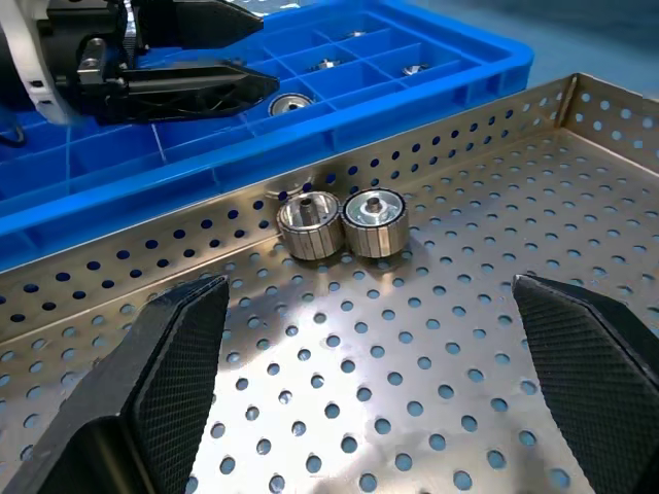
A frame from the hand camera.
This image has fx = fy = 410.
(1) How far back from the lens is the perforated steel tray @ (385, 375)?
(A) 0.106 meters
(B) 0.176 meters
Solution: B
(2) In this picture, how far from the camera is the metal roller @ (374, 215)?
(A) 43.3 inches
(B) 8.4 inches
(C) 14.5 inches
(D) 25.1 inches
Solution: B
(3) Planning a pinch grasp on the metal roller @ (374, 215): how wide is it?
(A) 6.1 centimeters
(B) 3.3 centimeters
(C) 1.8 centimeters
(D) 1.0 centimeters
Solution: B
